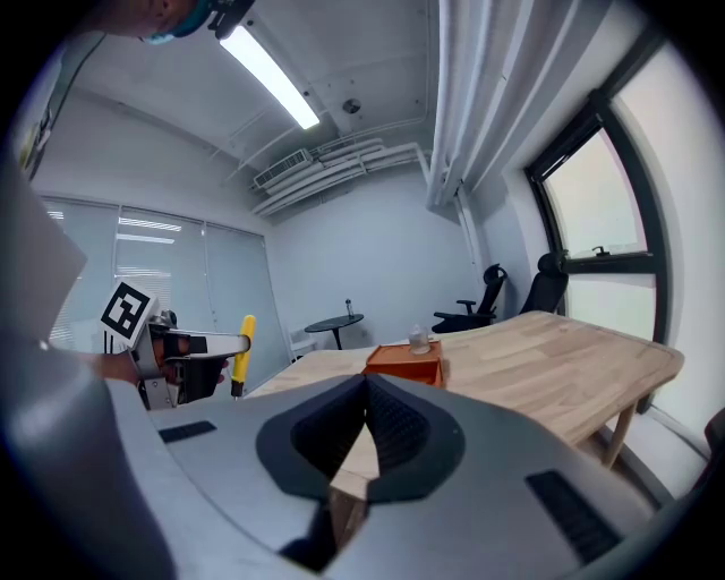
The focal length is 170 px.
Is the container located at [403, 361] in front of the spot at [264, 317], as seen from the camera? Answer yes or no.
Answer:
yes
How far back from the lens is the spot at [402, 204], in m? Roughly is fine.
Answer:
It's about 2.27 m away.
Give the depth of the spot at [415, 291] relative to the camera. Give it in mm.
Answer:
Somewhere near 2294 mm.
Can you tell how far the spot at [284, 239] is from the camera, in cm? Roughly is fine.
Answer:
274 cm from the camera.
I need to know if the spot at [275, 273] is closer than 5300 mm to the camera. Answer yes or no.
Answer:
yes
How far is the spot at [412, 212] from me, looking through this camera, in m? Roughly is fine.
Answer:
That's 2.24 m.
